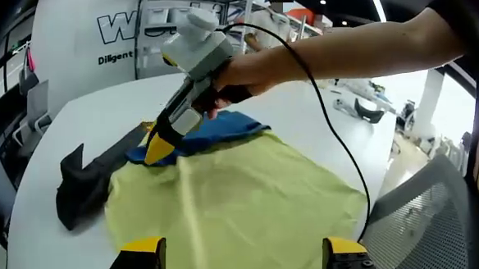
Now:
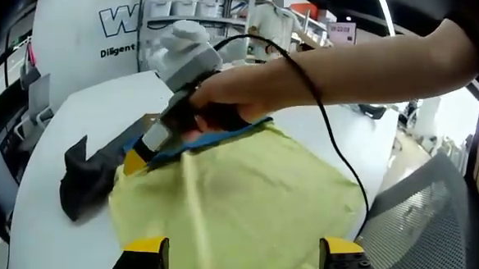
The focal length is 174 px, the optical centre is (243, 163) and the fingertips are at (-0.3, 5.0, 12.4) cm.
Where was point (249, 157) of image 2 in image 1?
[246, 164]
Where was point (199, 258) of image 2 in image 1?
[196, 267]
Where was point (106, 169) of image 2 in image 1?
[102, 177]
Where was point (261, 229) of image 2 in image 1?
[259, 237]
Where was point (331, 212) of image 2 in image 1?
[331, 219]
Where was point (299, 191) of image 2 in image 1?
[298, 198]
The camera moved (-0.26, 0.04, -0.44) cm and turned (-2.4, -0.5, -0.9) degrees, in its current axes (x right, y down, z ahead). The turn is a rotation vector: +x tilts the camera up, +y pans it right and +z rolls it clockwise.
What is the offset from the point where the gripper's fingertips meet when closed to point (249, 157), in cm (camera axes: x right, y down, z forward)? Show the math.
Same point in image 1: (246, 164)
Lens distortion: small
With the camera's turn undone = (246, 164) rotated by (2.4, 0.5, 0.9) degrees = (248, 157)
Disparity in x = 248 - 249 = -1 px, too small to triangulate
Estimated depth ~ 28.8 cm
Right of the camera = (x - centre x) * depth / focal length = (249 - 243) * 28.8 / 174 = 1.0 cm
Down from the camera = (y - centre y) * depth / focal length = (157 - 163) * 28.8 / 174 = -1.0 cm
Offset = (right, down, depth) - fingertips = (1.0, -1.0, 28.8) - (-0.3, 5.0, 12.4) = (1.3, -6.0, 16.4) cm
If I closed now, would that point be between the fingertips? no
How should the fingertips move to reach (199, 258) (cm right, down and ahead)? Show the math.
Same point in image 1: (196, 267)
Lens distortion: too large to triangulate
Estimated depth ~ 15.2 cm
Right of the camera ~ -4.4 cm
Down from the camera ~ 9.6 cm
Offset = (right, down, depth) - fingertips = (-4.4, 9.6, 15.2) - (-0.3, 5.0, 12.4) = (-4.1, 4.6, 2.8) cm
If I closed now, would that point be between the fingertips? no
